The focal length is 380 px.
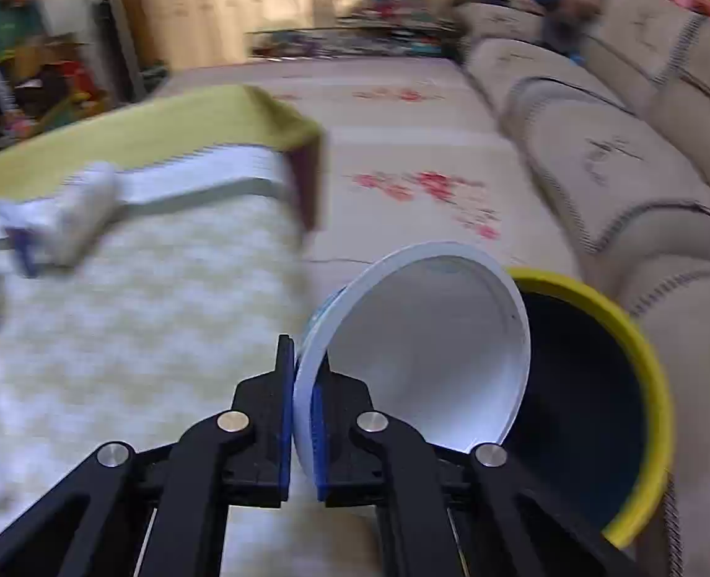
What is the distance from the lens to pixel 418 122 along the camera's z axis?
1.416 m

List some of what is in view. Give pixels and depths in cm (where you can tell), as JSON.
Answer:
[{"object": "white cup", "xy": [432, 344], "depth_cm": 14.2}, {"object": "yellow-rimmed bin", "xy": [655, 393]}, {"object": "beige sofa", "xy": [674, 170]}]

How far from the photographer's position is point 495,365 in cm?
14.3

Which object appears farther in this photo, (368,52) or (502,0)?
(368,52)

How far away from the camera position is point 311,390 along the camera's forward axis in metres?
0.095

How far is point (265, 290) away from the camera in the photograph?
21.8cm

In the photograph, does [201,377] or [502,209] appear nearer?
[201,377]

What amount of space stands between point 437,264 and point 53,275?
0.266 m

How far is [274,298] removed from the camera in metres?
0.215

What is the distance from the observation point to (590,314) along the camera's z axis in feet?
0.897

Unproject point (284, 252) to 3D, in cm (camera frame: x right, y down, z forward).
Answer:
(-4.6, -2.3, 24.6)

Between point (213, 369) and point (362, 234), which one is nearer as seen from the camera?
point (213, 369)

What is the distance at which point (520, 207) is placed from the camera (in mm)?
1077

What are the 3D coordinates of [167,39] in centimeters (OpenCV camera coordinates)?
(-130.6, -179.4, 207.4)

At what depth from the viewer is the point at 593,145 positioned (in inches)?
32.91

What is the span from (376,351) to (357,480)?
2.76 inches

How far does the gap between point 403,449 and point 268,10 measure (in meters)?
2.861

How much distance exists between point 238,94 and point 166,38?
8.613 feet
